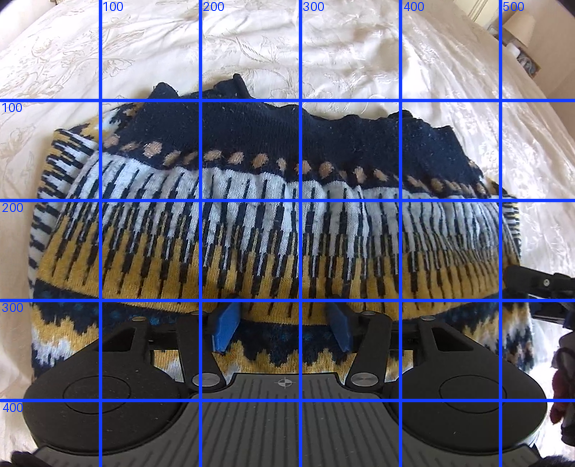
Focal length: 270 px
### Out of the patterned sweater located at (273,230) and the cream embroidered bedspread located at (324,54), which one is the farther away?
The cream embroidered bedspread.

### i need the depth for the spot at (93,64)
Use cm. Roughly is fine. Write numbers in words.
Eighteen centimetres.

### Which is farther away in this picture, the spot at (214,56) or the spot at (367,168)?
The spot at (214,56).

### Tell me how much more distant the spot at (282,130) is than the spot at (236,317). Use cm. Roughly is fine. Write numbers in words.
Six centimetres.

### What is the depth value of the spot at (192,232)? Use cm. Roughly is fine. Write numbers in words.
Fourteen centimetres.

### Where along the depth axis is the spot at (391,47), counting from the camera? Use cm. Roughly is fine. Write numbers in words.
Thirty centimetres.

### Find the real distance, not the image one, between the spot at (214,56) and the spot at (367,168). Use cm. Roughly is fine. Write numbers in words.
Nineteen centimetres.

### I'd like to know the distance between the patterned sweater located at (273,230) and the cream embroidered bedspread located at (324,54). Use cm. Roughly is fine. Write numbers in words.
Twenty-four centimetres.

